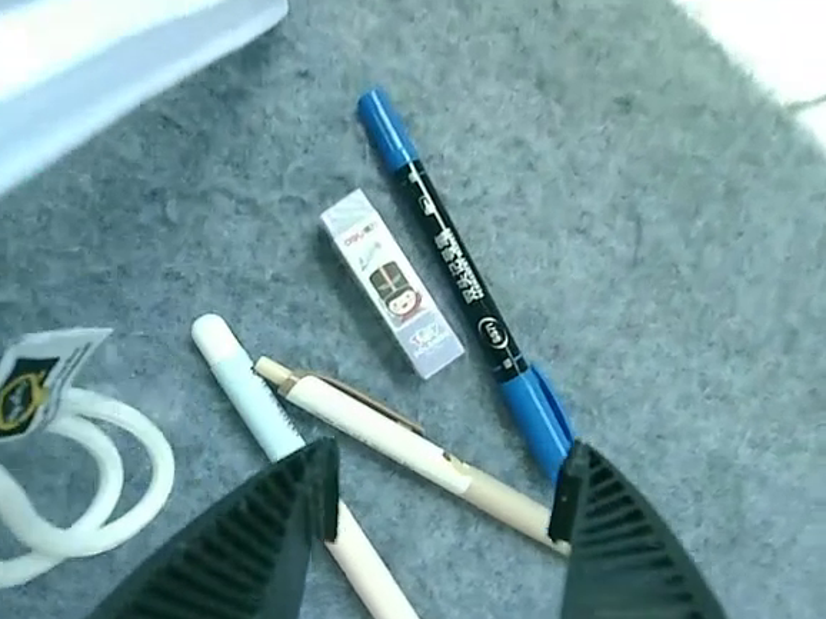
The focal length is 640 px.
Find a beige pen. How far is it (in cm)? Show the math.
Pixel: (399, 445)
Endpoints: (406, 467), (424, 436)
Size in pixels = √((424 − 406)² + (467 − 436)²) = 36 px
Actual size ≈ 1.1 cm
Depth = focal length × actual size ÷ size in pixels = 640 × 1.1 ÷ 36 = 19.6 cm
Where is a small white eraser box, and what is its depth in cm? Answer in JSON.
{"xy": [389, 285], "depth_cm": 19.8}
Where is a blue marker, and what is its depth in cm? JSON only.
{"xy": [462, 285], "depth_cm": 20.5}
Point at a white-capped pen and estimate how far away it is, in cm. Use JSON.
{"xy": [247, 390], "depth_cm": 20.2}
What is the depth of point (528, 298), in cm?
21.8
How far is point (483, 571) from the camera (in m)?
0.22
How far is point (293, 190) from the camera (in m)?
0.21
